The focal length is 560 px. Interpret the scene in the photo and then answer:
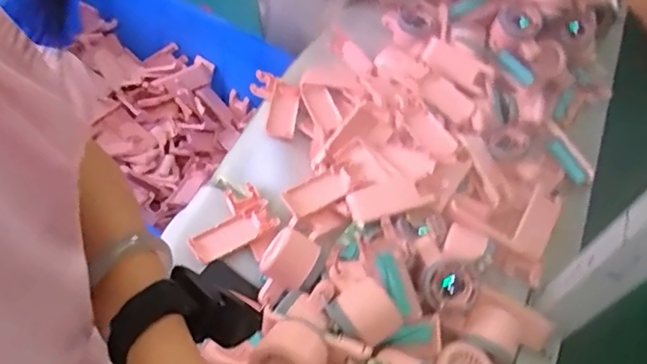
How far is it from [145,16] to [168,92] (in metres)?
0.13

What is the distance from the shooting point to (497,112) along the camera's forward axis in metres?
0.77

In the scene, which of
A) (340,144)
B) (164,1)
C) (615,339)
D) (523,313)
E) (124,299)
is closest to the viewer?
(124,299)

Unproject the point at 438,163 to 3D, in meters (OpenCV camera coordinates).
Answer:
(0.134, -0.022, 0.669)

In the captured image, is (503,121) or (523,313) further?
(503,121)

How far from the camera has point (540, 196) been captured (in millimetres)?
721

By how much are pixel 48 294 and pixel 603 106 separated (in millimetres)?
839

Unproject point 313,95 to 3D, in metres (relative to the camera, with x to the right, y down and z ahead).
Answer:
(-0.015, -0.120, 0.781)

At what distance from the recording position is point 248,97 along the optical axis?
100.4cm

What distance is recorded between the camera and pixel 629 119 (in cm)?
91.6

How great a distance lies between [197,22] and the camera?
0.93 metres

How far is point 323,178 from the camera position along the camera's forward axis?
0.66 m

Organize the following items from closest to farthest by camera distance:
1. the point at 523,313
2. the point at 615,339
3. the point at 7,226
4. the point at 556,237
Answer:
1. the point at 7,226
2. the point at 523,313
3. the point at 556,237
4. the point at 615,339

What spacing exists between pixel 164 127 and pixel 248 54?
21.0 cm

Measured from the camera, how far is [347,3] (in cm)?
92.7

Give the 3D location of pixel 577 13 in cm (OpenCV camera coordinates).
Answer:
(36.9, -24.6, 85.2)

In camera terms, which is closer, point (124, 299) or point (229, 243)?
point (124, 299)

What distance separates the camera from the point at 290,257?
0.60 metres

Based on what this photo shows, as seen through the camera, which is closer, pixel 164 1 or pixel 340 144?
pixel 340 144

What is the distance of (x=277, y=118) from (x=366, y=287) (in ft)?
0.92

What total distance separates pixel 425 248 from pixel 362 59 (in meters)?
0.35

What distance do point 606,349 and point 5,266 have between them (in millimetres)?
1211

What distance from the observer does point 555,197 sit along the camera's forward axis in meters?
0.72
